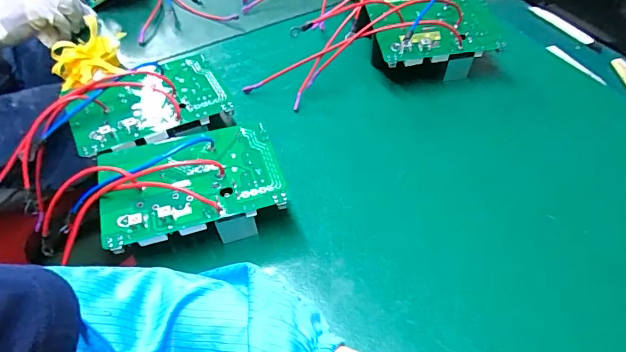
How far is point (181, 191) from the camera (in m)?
0.34
